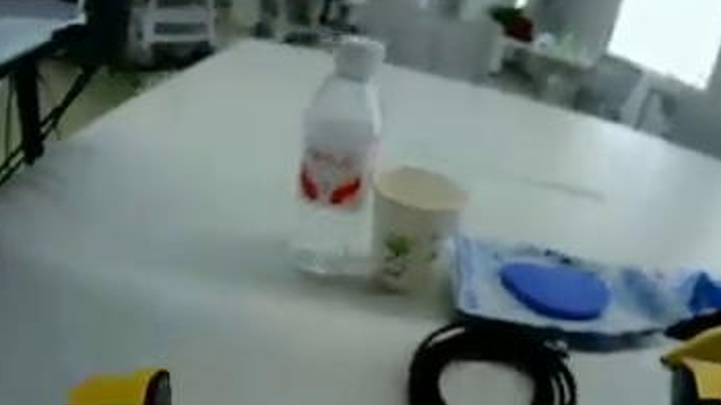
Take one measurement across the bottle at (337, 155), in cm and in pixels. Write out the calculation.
True span: about 5.0 cm
Opposite edges: (302, 151), (374, 160)
Apparent span = sqrt((374 - 302)^2 + (160 - 151)^2) = 73 px
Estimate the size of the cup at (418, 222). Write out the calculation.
True span: about 9.5 cm
Opposite edges: (416, 288), (421, 169)
Apparent span = sqrt((421 - 416)^2 + (288 - 169)^2) = 119 px
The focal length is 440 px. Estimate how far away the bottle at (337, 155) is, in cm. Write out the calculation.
Depth = focal length * true span / apparent span = 440 * 5.0 / 73 = 30.1 cm
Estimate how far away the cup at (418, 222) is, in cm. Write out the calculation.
Depth = focal length * true span / apparent span = 440 * 9.5 / 119 = 35.1 cm
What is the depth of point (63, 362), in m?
0.19
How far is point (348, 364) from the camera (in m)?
0.26
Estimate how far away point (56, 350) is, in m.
0.19
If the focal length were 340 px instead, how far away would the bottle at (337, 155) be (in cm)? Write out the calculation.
Depth = focal length * true span / apparent span = 340 * 5.0 / 73 = 23.3 cm
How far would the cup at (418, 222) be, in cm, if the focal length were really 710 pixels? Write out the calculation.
Depth = focal length * true span / apparent span = 710 * 9.5 / 119 = 56.7 cm
